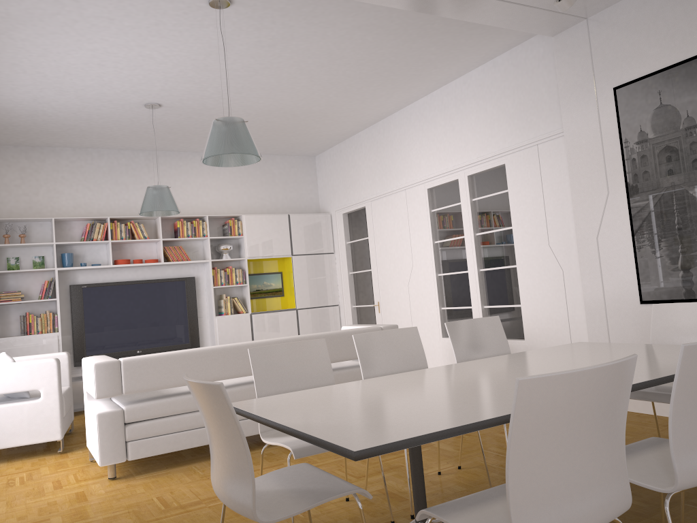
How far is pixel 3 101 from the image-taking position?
20.8 feet

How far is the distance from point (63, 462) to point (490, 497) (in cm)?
427

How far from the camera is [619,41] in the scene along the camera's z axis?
4909 mm

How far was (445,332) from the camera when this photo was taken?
736cm

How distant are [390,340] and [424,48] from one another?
3.38 metres

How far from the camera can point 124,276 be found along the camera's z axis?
8.35 meters

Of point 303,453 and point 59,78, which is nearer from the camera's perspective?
point 303,453

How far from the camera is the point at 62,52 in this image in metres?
5.30

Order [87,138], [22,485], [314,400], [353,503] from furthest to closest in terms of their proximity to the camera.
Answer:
1. [87,138]
2. [22,485]
3. [353,503]
4. [314,400]

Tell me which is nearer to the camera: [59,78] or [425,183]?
[59,78]

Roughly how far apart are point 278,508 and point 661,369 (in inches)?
68.6

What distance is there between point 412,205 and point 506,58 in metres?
2.24

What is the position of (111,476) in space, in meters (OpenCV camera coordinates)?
(-1.70, 1.63, 4.32)

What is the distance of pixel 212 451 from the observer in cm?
229

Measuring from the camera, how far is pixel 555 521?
1.60m

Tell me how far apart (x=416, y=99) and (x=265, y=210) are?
323 cm

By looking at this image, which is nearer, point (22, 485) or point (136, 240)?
point (22, 485)

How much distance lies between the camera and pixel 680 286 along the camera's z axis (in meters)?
4.53

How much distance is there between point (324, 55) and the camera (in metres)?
5.89

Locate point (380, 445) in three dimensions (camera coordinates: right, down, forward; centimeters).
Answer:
(10, 58, 179)

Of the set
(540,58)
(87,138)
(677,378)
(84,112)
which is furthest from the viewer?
(87,138)

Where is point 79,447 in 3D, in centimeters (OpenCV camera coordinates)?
(-247, 182, 554)

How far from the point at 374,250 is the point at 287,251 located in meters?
1.45
